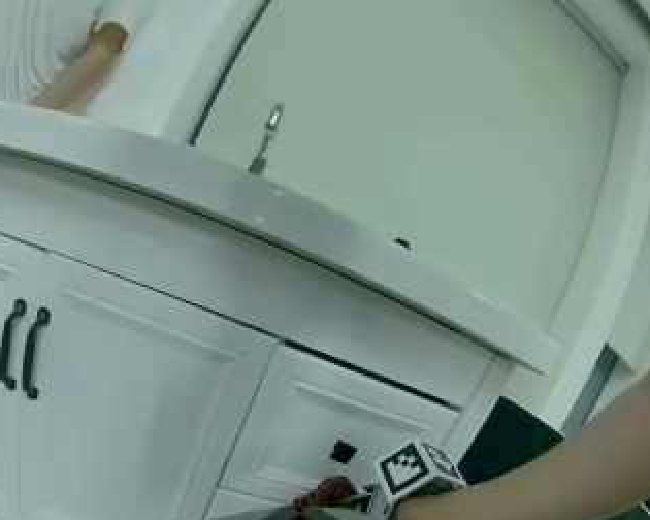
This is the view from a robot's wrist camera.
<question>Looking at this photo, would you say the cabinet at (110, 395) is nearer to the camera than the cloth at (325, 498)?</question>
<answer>yes</answer>
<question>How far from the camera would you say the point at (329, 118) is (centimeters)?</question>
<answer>97.4 cm</answer>
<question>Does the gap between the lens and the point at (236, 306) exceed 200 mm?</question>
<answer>yes</answer>
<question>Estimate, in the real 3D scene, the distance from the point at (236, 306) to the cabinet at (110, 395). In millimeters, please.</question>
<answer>188 mm</answer>
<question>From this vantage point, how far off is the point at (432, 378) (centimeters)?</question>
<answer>37.8 cm</answer>
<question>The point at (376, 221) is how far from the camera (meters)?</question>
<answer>0.997 m</answer>
